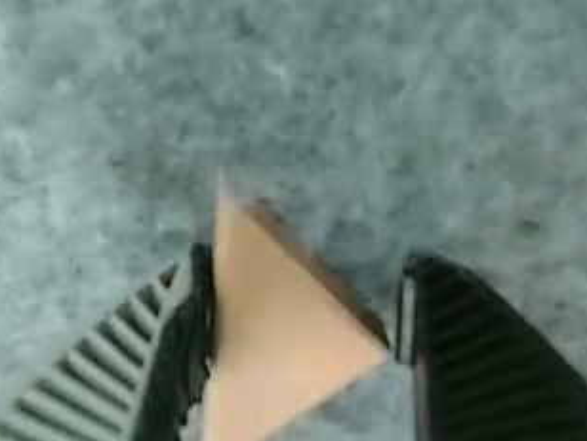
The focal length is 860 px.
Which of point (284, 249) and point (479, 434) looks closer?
point (479, 434)

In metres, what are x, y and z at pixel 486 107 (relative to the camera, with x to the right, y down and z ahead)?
(0.025, -0.014, 0.109)

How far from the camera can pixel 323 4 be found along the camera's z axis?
4.01 inches

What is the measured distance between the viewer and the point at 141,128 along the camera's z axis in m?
0.109

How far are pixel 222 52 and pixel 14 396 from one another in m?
0.046

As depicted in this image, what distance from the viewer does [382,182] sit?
0.114 meters

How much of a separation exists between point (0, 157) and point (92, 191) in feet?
0.041

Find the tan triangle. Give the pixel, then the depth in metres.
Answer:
(275,357), 0.121 metres

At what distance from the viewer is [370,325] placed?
0.394 feet

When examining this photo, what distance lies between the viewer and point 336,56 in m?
0.105

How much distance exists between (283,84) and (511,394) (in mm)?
45

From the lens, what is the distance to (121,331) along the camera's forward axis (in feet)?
0.348

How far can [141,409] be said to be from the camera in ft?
0.312

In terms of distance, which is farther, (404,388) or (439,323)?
(404,388)

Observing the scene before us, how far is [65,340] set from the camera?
10.4 cm

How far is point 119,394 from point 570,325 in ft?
0.219

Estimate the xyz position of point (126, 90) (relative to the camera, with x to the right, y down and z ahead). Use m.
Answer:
(-0.021, -0.016, 0.107)
